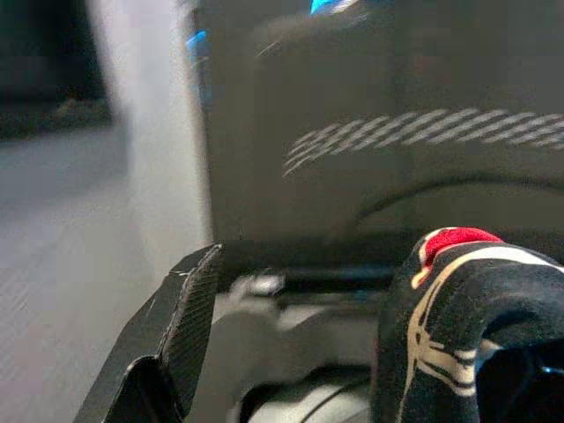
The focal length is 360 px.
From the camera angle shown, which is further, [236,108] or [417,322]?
[236,108]

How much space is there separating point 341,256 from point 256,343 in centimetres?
11.1

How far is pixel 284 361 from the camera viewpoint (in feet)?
1.08

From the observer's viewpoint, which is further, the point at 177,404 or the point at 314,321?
the point at 314,321

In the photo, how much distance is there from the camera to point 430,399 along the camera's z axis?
6.9 centimetres

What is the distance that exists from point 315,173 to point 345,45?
0.11 meters

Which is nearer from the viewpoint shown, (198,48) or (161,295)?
(161,295)

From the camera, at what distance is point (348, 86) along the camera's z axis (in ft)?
1.00

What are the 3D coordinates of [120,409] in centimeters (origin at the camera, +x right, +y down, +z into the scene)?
(-2.9, 3.6, 6.3)

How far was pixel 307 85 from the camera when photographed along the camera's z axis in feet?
1.01

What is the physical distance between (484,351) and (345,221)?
261 mm

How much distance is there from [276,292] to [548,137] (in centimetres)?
27.1

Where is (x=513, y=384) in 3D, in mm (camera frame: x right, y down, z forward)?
(45, 35, 68)

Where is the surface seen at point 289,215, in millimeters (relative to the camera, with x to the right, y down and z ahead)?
(7, 8, 329)

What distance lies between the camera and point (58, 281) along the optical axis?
347mm

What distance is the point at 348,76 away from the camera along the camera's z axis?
0.997 ft

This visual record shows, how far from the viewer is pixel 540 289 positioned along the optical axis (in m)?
0.07

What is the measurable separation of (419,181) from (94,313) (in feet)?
1.22

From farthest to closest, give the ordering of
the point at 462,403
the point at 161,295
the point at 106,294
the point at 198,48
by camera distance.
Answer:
1. the point at 106,294
2. the point at 198,48
3. the point at 161,295
4. the point at 462,403

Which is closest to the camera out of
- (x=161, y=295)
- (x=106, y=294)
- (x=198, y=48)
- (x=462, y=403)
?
(x=462, y=403)

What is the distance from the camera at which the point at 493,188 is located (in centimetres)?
30.7

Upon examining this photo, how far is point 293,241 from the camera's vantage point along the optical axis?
1.106 feet

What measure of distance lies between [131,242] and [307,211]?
286 millimetres
